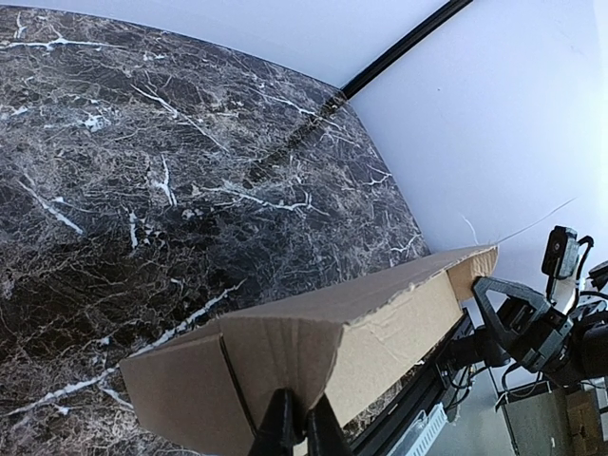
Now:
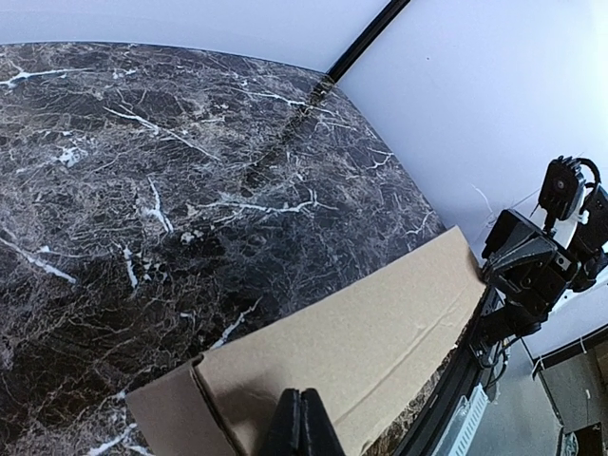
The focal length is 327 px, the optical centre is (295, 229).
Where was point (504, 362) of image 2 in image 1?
[468, 387]
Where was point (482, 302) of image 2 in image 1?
[455, 327]
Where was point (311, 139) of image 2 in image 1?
[315, 147]
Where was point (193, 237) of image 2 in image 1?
[193, 214]
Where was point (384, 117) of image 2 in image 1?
[388, 139]
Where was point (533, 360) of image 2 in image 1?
[498, 393]
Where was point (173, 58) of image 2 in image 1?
[200, 51]
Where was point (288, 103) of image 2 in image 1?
[299, 110]
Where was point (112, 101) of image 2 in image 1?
[139, 80]
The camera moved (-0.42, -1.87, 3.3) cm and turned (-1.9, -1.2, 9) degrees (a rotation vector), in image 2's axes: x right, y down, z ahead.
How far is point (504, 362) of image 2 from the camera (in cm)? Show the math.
Same point in image 1: (468, 387)
Lens distortion: too large to triangulate
Estimated depth ≈ 52.7 cm
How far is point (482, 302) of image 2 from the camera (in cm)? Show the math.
Same point in image 1: (455, 327)
Lens distortion: too large to triangulate
Estimated depth ≈ 64.2 cm
